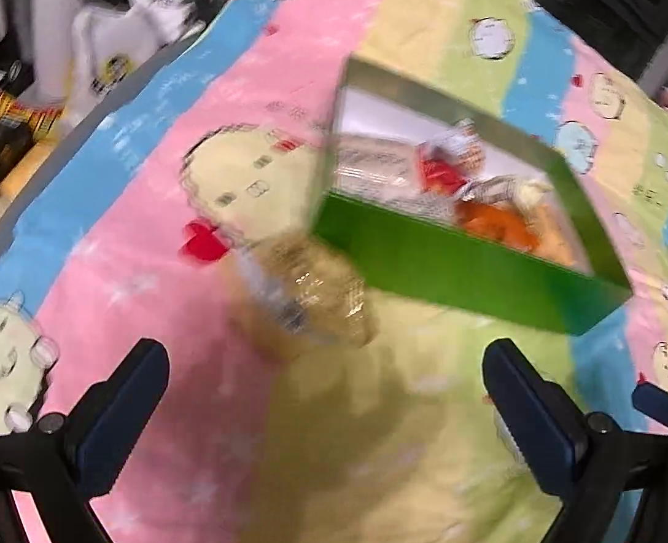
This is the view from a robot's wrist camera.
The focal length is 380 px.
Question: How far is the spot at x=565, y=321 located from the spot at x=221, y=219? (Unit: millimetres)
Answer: 282 mm

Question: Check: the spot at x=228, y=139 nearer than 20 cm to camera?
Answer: no

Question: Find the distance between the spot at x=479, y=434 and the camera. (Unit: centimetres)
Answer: 22 cm

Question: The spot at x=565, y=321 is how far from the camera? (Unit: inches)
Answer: 11 in

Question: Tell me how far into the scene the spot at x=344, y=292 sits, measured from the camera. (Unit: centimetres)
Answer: 19 cm

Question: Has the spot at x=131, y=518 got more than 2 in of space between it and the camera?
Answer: yes

